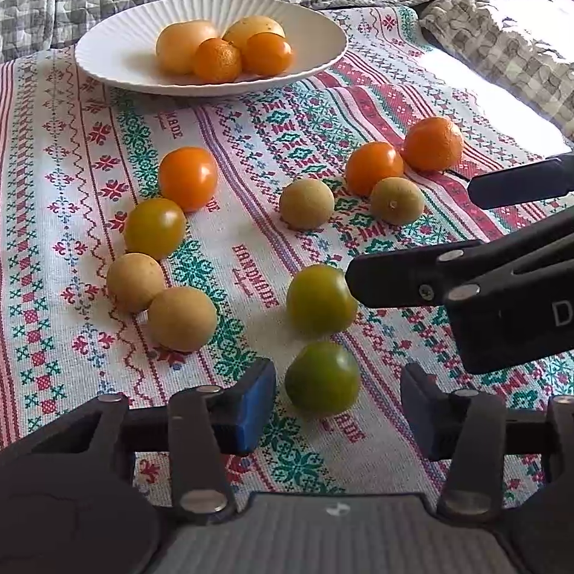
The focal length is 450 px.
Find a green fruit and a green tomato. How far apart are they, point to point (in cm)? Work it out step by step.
Green fruit: pixel (322, 381), depth ~ 15.4 cm
Green tomato: pixel (322, 307), depth ~ 17.8 cm
Offset in the image plane ~ 2.4 cm
Depth offset = 17.8 - 15.4 = 2.4 cm
Distance = sqrt(offset in the image plane**2 + depth offset**2) = sqrt(2.4**2 + 2.4**2) = 3.4 cm
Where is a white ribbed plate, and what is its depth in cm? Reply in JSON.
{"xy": [117, 53], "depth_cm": 29.5}
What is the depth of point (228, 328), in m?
0.189
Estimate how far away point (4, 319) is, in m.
0.159
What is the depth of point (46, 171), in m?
0.222
